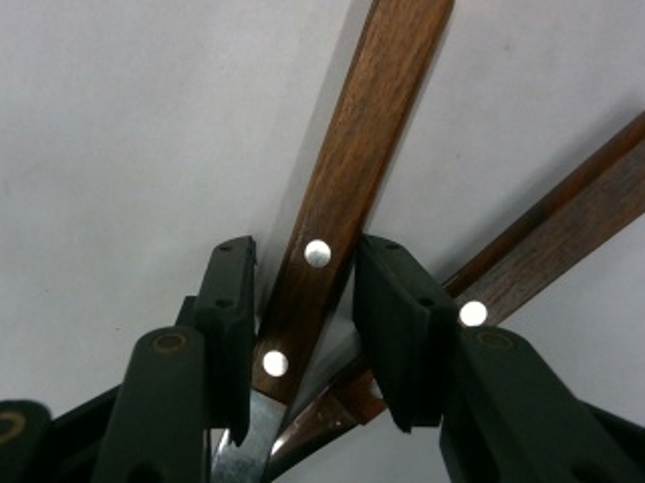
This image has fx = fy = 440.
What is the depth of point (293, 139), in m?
0.105
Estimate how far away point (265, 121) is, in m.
0.105
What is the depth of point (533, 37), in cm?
9.8
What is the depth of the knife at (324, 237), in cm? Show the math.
Physical size ≈ 1.3 cm
Edge pixels: (295, 227), (354, 248)
Size in pixels = √((354 - 295)² + (248 - 227)²) = 63 px
Depth = focal length × physical size / size in pixels = 440 × 1.3 / 63 = 9.1 cm
